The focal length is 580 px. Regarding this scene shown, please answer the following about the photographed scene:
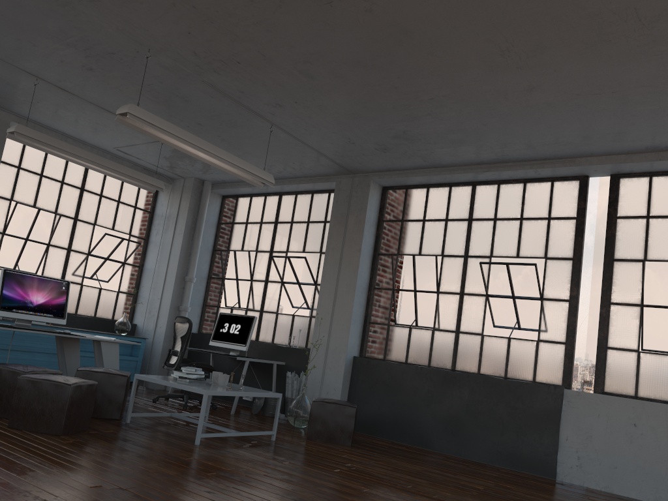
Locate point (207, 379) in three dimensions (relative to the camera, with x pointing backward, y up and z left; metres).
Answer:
(-5.93, -1.16, 1.30)

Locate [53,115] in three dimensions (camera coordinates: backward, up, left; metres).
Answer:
(-7.11, 1.85, 3.45)

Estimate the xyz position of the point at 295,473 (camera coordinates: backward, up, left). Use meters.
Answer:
(-4.21, -1.51, 0.28)

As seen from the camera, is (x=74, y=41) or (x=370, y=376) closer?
(x=74, y=41)

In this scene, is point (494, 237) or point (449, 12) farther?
point (494, 237)

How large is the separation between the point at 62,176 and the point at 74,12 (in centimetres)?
402

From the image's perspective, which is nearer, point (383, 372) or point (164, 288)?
point (383, 372)

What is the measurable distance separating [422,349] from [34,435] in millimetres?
4241

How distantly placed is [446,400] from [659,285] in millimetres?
2459

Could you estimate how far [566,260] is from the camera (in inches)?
244

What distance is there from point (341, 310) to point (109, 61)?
12.5ft

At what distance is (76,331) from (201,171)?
2.85 m

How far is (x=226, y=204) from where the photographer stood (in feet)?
31.0

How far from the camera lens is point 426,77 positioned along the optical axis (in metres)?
4.81

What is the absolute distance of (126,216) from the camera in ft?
29.6

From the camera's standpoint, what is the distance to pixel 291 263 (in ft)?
26.5

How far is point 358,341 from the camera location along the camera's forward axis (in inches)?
290

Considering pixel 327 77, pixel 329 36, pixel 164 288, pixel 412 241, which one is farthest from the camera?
pixel 164 288

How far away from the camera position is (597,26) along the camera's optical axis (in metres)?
3.81

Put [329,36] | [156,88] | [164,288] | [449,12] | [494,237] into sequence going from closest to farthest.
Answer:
[449,12] < [329,36] < [156,88] < [494,237] < [164,288]

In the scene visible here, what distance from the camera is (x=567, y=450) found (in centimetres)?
568

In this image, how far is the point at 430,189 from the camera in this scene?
7.32 metres

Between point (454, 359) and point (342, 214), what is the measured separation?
7.81 feet
